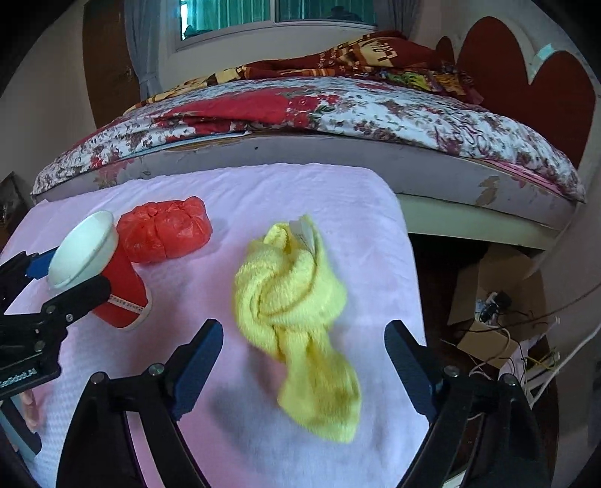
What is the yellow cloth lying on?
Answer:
The yellow cloth is lying on a surface covered with a pale pinkish-purple sheet.
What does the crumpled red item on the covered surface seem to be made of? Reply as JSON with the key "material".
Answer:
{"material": "plastic"}
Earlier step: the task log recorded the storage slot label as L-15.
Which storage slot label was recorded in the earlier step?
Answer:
L-15
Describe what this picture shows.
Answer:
Black robot grippers reach over a cloth-covered surface holding several items, with a bed with floral bedding in the background.
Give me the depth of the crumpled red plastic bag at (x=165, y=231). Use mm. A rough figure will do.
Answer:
The camera is 167 mm from the crumpled red plastic bag at (x=165, y=231).
